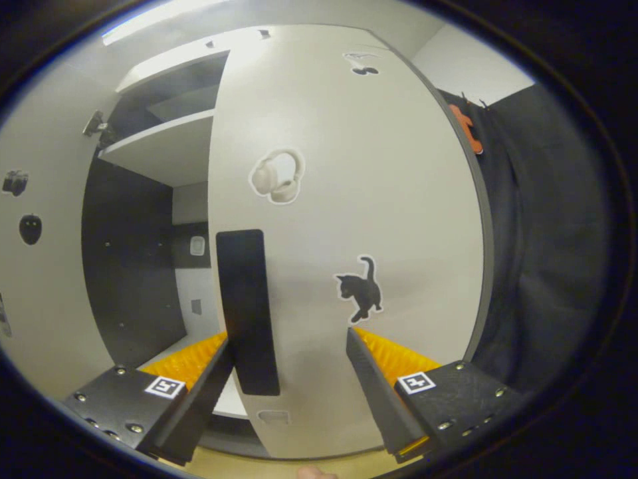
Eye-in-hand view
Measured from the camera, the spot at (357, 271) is 0.155 m away.
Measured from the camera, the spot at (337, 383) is 0.149 m away.
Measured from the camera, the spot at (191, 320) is 0.409 m away.
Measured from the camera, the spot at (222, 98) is 0.152 m away.
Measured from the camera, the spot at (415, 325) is 0.159 m away.
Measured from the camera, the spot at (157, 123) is 0.305 m away.
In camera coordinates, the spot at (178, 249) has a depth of 0.406 m.
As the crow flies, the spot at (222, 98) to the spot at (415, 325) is 0.299 m.
